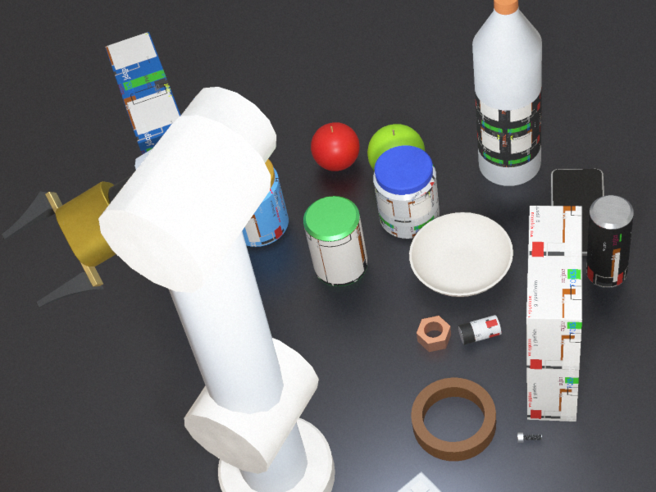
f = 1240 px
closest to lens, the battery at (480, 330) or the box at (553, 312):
box
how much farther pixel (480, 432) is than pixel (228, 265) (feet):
1.2
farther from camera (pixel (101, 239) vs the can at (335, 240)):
can at (335, 240)
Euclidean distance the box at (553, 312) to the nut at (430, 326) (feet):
1.0
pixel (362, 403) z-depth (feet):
5.1
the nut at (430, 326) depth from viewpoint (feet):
5.3
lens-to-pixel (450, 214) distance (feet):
5.5
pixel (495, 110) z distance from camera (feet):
5.3
